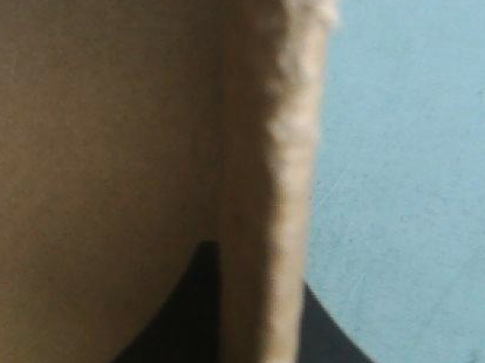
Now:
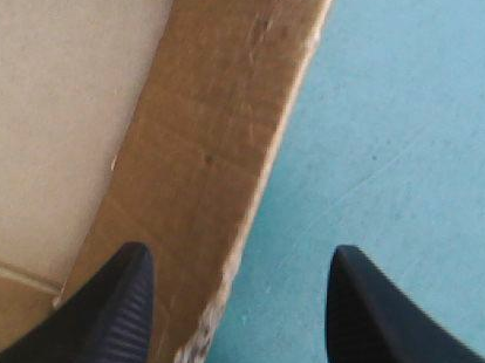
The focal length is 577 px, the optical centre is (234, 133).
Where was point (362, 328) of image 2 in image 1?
on the gripper
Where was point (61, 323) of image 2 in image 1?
on the gripper
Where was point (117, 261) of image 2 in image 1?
on the gripper
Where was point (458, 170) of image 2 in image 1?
[381, 195]
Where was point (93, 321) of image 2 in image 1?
on the gripper
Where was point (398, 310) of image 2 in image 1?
on the gripper
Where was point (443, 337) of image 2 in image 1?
on the gripper
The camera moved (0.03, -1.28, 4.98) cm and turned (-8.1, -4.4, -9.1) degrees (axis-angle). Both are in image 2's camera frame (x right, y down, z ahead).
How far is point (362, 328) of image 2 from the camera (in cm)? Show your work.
Same point in image 1: it moves with the camera, so can't triangulate
Depth ≈ 9.4 cm
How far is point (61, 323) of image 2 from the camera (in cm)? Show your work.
Same point in image 1: it moves with the camera, so can't triangulate
Depth ≈ 8.6 cm
